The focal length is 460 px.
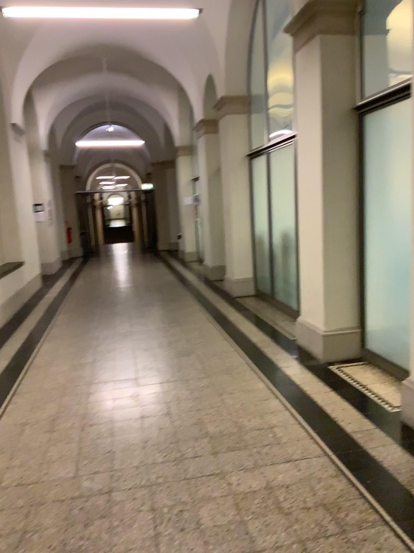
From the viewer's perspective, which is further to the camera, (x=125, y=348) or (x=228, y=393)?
(x=125, y=348)

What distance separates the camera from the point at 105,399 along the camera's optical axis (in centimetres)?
352

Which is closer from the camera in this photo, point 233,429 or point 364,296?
point 233,429

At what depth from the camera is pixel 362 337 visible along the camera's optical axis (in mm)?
4238

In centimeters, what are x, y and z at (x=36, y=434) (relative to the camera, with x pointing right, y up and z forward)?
(-112, -108, 305)

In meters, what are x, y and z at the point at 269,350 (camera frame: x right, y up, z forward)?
(0.62, -0.77, 4.48)

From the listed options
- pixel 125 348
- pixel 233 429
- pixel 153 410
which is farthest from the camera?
pixel 125 348

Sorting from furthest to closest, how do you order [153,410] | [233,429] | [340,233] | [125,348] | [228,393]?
[125,348]
[340,233]
[228,393]
[153,410]
[233,429]

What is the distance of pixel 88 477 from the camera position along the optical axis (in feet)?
8.27

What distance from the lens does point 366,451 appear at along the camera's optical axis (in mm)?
2592

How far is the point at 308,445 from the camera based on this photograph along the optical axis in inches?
107

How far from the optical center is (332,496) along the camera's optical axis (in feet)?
7.31

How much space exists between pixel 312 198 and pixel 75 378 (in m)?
2.68

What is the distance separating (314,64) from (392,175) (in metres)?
1.20

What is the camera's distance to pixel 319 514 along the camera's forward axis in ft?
6.93

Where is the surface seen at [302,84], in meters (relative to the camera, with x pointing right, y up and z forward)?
(0.88, 1.71, 4.23)

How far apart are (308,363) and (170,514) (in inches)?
86.8

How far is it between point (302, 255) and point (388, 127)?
4.62 ft

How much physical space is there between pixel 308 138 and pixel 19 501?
11.9 feet

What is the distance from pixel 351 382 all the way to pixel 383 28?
2.83 meters

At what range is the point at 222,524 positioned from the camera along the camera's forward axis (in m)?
2.09

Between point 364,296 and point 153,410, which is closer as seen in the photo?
point 153,410

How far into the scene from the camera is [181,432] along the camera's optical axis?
2957mm
